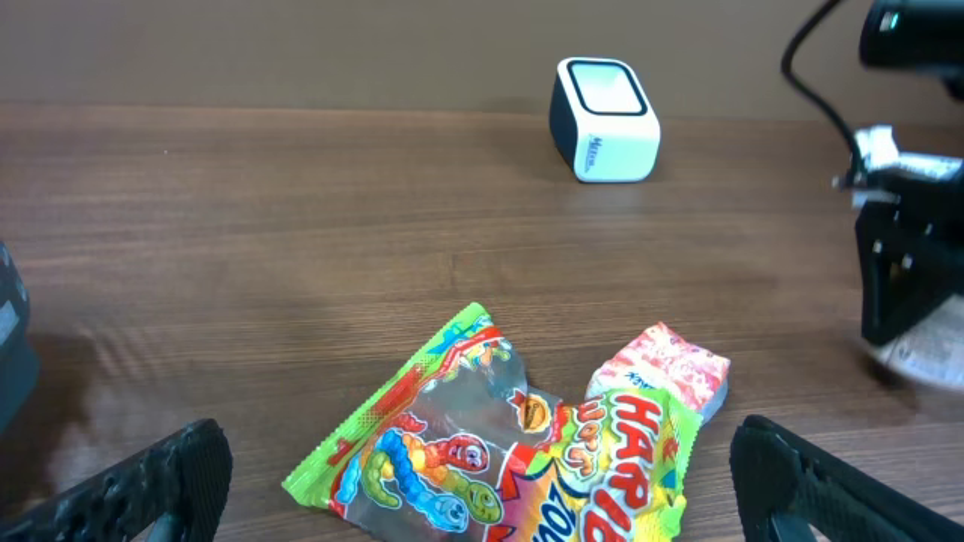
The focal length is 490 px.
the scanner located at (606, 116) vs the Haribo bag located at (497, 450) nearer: The Haribo bag.
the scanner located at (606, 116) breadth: 11 cm.
